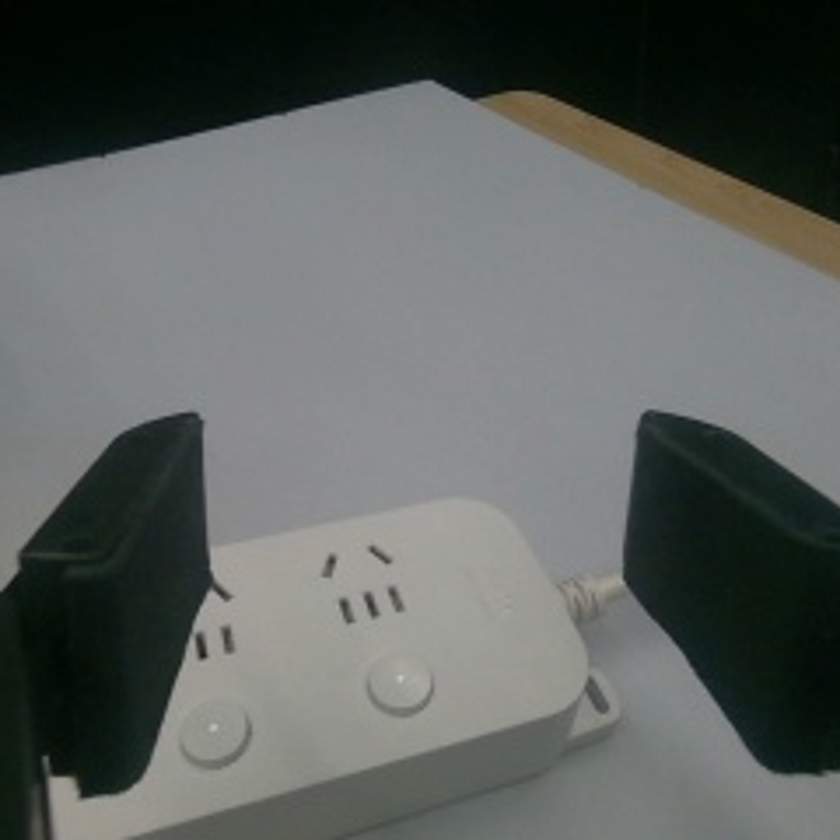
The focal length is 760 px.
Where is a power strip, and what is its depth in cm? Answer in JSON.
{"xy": [386, 691], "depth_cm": 17.0}
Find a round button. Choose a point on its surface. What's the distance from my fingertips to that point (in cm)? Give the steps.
Where the fingertips would meet: pixel (398, 464), depth ≈ 11.2 cm
Round button: pixel (218, 726), depth ≈ 16.3 cm
Forward = object depth − fingertip depth = 16.3 − 11.2 = 5.1 cm
Right of the fingertips ≈ -3.5 cm
Down from the fingertips ≈ 6.0 cm
Straight-line distance = √(forward² + right² + down²) = √(5.1² + (-3.5)² + 6.0²) = 8.6 cm
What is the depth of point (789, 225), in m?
0.433
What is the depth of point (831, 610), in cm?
6.8
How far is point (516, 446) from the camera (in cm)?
27.8
